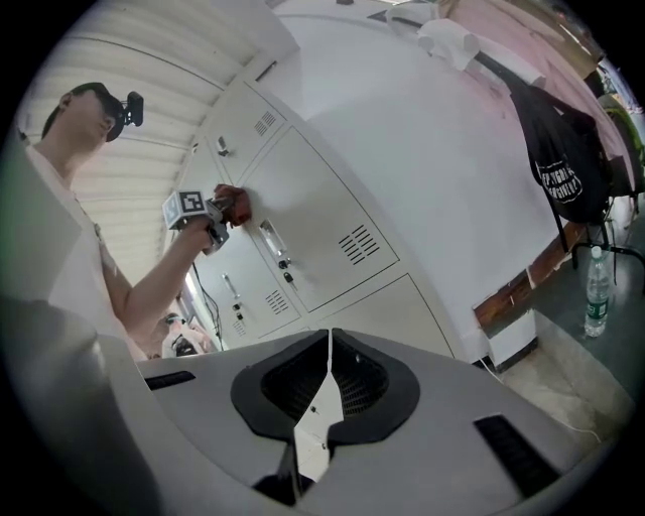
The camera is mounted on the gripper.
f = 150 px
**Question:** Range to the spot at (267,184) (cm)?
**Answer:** about 37.1cm

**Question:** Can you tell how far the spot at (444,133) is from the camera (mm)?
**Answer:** about 502mm

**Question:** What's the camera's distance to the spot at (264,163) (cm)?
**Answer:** about 36.5cm

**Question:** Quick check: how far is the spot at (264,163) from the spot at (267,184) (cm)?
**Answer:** about 6.6cm

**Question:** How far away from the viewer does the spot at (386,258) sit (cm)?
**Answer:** about 29.0cm

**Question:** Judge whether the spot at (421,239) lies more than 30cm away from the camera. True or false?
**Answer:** true

